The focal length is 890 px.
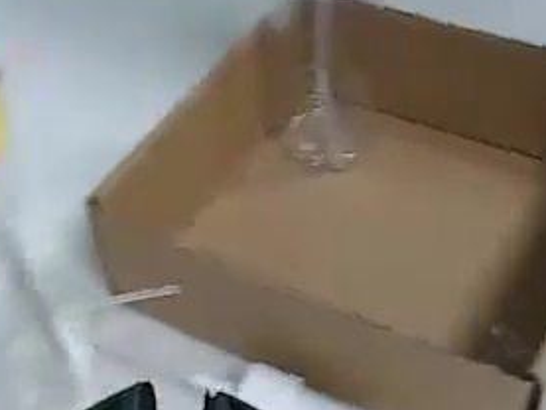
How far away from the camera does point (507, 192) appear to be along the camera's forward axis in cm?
37.9

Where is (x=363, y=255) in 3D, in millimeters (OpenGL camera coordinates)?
(35, -20, -355)

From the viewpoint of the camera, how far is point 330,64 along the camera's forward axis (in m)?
0.371

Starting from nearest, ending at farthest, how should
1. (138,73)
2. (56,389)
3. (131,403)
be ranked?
(131,403), (56,389), (138,73)

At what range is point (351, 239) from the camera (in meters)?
0.361

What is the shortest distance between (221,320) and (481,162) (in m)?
0.148

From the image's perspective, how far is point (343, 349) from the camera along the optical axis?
281 millimetres

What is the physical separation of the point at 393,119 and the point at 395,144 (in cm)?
1.8

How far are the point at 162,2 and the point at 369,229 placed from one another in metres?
0.203

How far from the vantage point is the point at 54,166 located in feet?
1.309

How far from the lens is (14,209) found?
1.243 feet

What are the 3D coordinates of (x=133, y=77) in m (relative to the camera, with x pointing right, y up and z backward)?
(-0.070, 0.063, -0.445)

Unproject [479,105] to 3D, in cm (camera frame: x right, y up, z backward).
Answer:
(8.6, 4.1, -39.0)

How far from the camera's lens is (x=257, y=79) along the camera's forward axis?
0.377 metres

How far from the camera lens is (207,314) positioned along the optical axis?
308 millimetres

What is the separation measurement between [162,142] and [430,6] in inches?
8.30

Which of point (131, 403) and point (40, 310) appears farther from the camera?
point (40, 310)

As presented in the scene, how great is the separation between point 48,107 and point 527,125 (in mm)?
218

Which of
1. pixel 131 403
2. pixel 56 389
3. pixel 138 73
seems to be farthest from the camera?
pixel 138 73

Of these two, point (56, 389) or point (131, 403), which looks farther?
point (56, 389)

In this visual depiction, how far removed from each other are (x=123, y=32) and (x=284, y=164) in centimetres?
13.9

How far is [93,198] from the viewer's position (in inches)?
11.88
